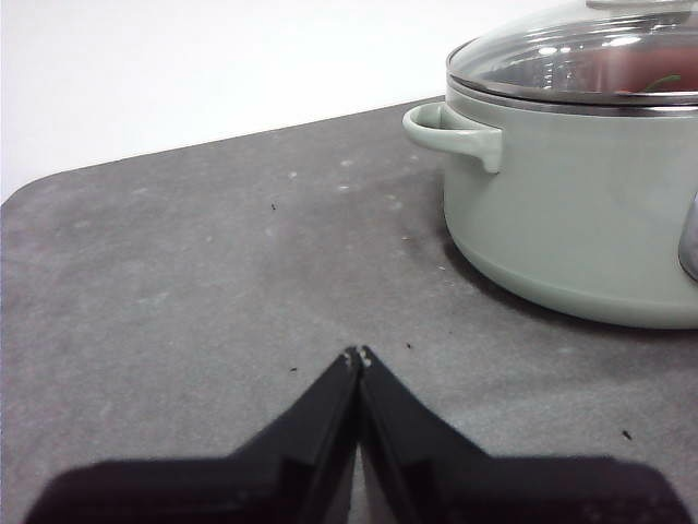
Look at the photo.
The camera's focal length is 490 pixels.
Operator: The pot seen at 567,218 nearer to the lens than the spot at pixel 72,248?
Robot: Yes
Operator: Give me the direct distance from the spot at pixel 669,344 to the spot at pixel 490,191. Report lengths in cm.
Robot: Roughly 13.0 cm
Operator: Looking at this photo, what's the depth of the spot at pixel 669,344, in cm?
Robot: Roughly 27.8 cm
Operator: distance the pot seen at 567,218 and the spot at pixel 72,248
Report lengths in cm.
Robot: Roughly 45.2 cm
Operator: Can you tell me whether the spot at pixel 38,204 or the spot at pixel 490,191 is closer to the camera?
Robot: The spot at pixel 490,191
